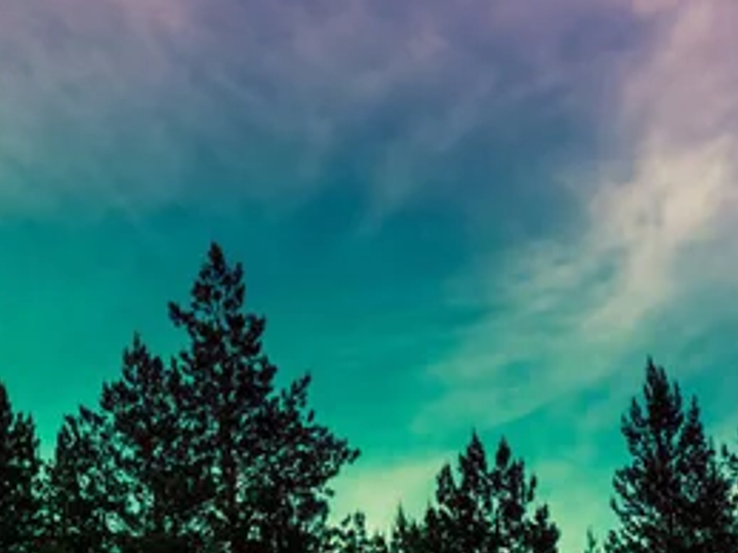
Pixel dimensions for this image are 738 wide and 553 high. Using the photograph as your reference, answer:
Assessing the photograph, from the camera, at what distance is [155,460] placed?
37631 mm

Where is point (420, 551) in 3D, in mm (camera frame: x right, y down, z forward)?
(2024, 11246, 46145)

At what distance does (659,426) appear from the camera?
165 ft

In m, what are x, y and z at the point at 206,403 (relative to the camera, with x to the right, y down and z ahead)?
(-5.66, 4.40, 38.36)

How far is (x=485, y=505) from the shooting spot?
158ft

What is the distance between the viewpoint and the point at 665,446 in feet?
163

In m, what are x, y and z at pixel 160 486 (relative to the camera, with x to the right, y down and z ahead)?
(-6.87, 6.90, 36.27)

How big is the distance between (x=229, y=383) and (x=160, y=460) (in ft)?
11.6

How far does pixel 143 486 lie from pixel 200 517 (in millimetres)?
2583

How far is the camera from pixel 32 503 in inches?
1494

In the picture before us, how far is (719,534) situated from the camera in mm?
46058

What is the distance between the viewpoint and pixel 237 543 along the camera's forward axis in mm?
36004

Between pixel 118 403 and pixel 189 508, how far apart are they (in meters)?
5.21

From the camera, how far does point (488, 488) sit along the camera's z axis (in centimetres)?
4871

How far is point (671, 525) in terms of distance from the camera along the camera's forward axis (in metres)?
47.7
